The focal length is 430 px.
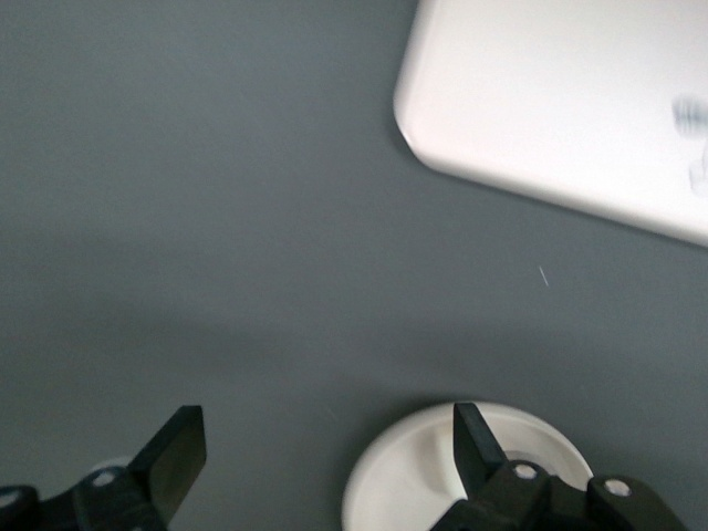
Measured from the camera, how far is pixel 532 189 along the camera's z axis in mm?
314

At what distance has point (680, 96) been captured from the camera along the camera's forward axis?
0.298 m

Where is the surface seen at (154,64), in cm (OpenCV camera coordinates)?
(-15.0, -15.2, 31.4)

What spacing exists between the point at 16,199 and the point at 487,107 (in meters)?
0.368

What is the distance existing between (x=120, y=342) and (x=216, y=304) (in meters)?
0.089

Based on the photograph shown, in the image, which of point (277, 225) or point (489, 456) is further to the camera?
point (277, 225)

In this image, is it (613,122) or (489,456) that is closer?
(489,456)

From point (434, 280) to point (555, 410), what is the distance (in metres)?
0.146

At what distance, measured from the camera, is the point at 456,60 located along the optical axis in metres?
0.300

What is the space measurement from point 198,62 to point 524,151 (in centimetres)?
24.7

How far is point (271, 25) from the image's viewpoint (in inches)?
12.03

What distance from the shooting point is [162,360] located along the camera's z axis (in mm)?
351

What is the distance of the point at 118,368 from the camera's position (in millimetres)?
354

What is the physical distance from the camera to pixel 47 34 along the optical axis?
12.36 inches

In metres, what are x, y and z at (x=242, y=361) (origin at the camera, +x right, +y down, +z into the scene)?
(-0.093, 0.074, 0.348)

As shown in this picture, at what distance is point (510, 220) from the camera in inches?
12.59

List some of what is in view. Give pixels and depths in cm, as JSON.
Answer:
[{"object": "plate", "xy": [409, 476], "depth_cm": 35.3}]

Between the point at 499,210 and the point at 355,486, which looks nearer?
the point at 499,210
